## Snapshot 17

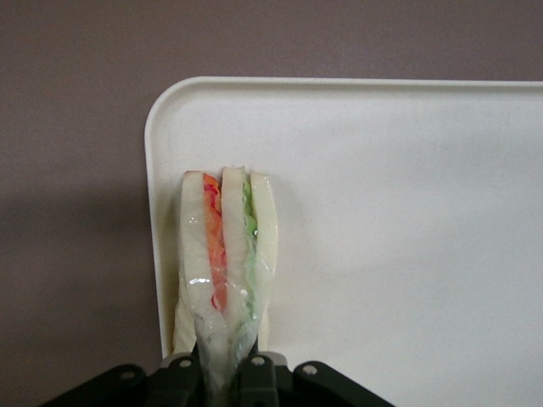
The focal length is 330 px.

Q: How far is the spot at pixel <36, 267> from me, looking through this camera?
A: 7.7 inches
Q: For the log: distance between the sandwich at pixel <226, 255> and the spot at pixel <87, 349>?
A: 5.4 inches
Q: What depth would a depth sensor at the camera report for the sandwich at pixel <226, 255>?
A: 5.6 inches
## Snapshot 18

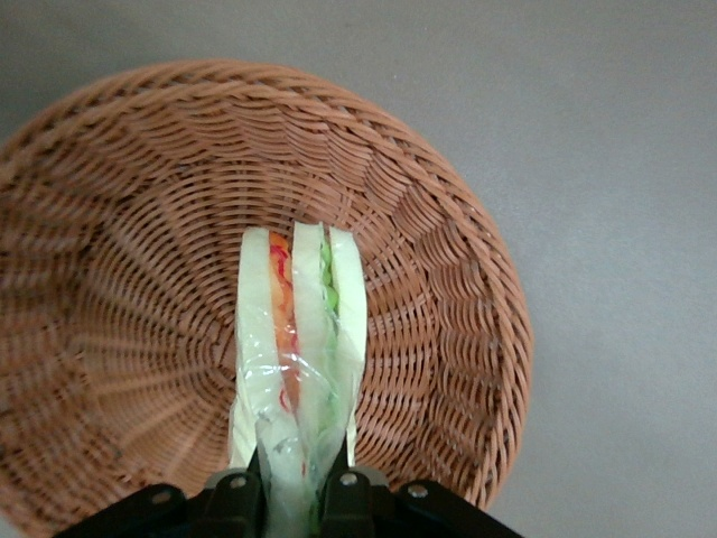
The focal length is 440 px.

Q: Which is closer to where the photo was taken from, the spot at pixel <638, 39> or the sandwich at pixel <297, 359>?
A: the sandwich at pixel <297, 359>
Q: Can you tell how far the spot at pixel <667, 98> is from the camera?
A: 9.2 inches
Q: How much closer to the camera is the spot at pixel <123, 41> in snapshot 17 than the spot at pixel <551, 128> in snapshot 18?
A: 2.1 inches
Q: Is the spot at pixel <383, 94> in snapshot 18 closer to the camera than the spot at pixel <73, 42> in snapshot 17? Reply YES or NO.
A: NO
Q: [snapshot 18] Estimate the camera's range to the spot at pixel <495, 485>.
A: 8.6 inches
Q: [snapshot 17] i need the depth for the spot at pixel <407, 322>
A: 9.2 inches
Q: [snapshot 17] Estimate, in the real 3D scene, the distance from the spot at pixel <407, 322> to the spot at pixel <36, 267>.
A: 9.7 inches
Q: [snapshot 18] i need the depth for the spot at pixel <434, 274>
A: 9.3 inches
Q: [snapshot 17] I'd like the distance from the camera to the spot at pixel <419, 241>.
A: 8.9 inches
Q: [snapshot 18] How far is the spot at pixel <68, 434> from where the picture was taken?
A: 10.0 inches
